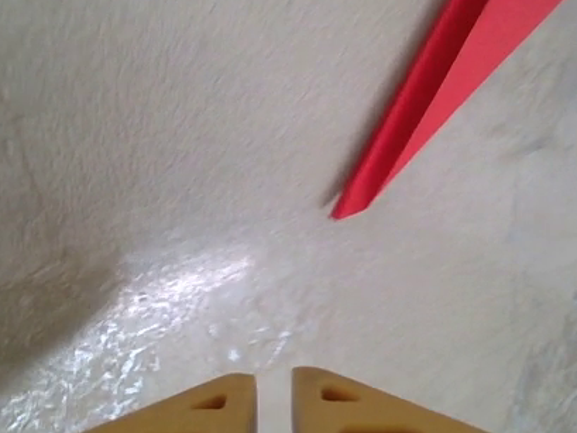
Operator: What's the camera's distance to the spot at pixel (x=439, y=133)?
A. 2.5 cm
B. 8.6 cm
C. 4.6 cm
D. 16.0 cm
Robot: D
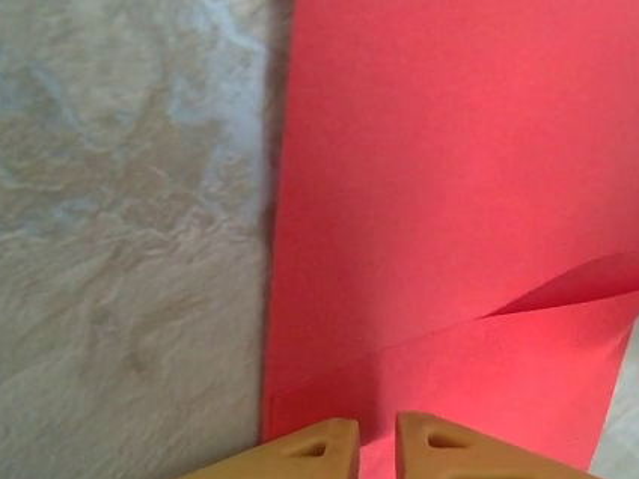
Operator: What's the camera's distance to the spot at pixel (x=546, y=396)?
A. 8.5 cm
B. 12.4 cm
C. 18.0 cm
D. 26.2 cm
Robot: B
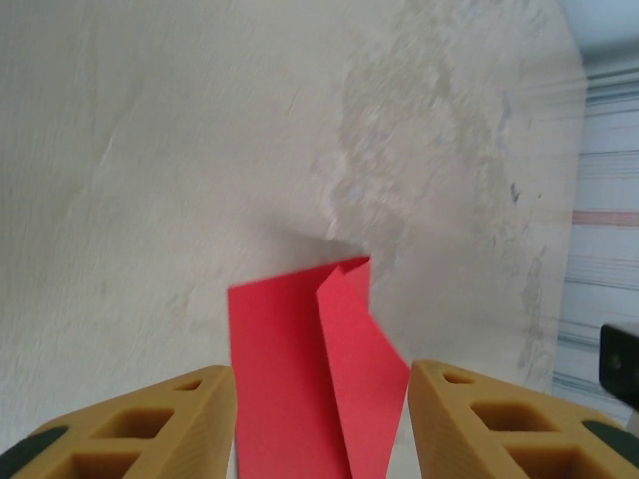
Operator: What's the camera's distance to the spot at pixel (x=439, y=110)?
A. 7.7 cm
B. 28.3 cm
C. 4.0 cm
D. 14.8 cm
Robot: B
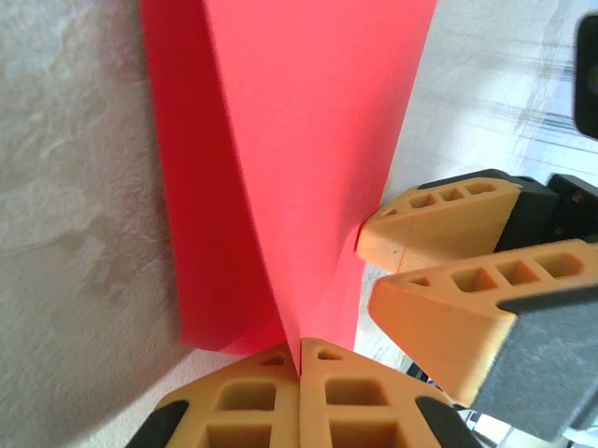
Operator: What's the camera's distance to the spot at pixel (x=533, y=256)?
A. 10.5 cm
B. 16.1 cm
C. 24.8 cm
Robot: A
